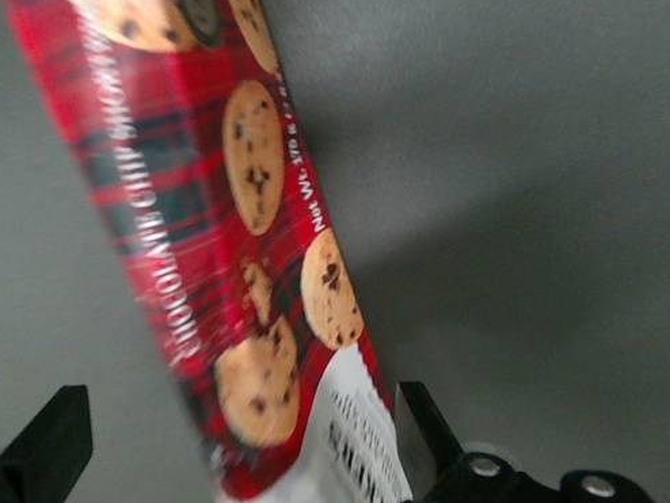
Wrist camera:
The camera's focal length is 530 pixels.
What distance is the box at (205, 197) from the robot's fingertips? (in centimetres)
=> around 6.7 cm
